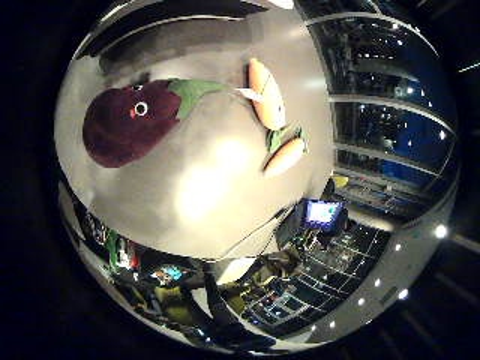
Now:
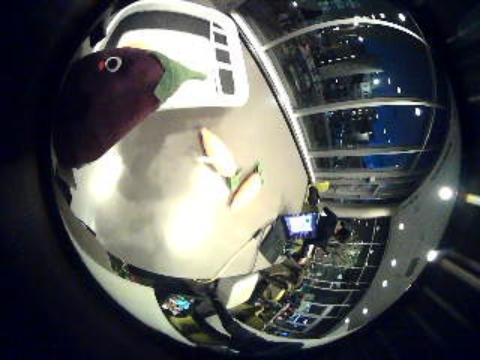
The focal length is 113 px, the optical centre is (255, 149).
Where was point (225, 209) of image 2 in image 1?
[258, 173]
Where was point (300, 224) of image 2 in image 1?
[321, 213]
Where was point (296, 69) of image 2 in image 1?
[334, 53]
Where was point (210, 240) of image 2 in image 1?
[230, 212]
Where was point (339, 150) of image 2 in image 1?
[363, 148]
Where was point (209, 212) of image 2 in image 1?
[238, 173]
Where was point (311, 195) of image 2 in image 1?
[327, 187]
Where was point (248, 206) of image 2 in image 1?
[280, 177]
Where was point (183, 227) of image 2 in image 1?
[200, 187]
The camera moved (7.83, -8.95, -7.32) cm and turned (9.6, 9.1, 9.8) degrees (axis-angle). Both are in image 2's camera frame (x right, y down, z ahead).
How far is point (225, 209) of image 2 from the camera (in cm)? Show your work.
Match in image 1: (258, 173)
Lens distortion: too large to triangulate
Depth by eye: about 35.6 cm
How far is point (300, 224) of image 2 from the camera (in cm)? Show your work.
Match in image 1: (321, 213)
Lens distortion: too large to triangulate
Depth by eye: about 63.7 cm
